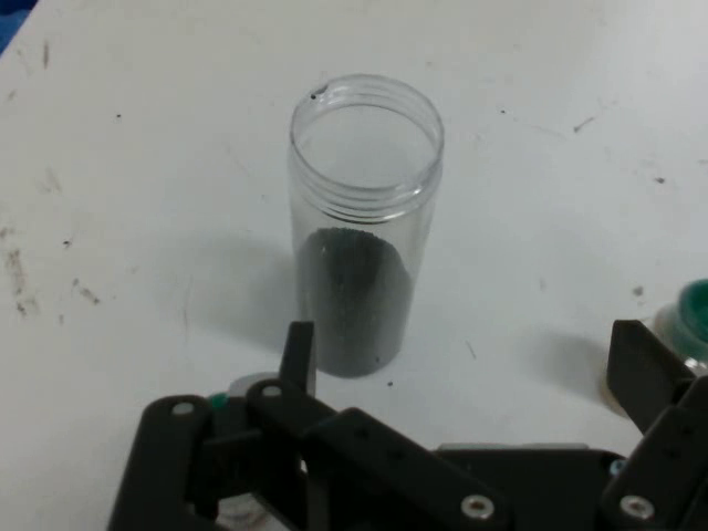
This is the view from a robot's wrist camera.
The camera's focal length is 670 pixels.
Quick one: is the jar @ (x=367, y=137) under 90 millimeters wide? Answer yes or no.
Yes
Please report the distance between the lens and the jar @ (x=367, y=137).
270 millimeters
